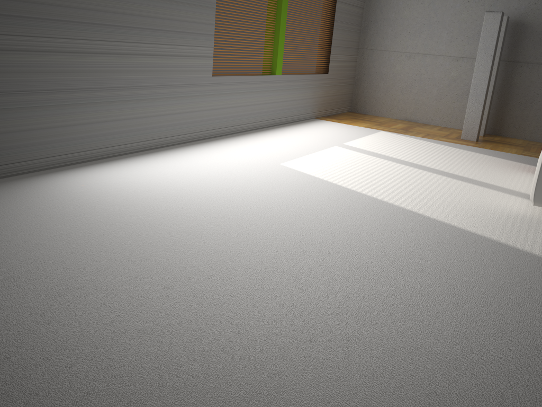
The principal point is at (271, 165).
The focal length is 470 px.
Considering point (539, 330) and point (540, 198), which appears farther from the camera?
point (540, 198)

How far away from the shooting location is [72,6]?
341 cm

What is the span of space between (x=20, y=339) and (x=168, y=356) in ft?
1.71

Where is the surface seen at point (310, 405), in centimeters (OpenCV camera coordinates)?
(12, 74, 144)

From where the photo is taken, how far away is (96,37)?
3626mm

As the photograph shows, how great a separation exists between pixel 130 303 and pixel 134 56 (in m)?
2.62

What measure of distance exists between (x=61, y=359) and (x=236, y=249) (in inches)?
42.0

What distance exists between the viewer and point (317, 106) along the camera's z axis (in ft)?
23.3

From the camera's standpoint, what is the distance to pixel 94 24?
3586mm

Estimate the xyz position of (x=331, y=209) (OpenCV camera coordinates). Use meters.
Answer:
(0.41, 0.29, 3.21)

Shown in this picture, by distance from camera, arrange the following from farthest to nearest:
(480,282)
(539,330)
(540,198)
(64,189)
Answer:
(540,198)
(64,189)
(480,282)
(539,330)

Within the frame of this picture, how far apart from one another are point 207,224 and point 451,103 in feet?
18.9

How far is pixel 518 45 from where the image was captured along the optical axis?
672cm

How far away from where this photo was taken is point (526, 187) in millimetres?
4212

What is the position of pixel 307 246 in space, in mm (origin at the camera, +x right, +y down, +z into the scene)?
(202, 443, 2575)

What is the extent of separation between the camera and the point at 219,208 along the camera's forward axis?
3030mm

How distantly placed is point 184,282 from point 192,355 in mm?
503

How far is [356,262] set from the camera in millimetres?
2434

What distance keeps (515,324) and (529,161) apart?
3.96 m

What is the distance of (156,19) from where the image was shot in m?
4.10

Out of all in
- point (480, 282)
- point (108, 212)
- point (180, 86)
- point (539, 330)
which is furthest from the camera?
point (180, 86)

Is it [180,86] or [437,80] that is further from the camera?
[437,80]

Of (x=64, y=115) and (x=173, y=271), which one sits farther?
(x=64, y=115)
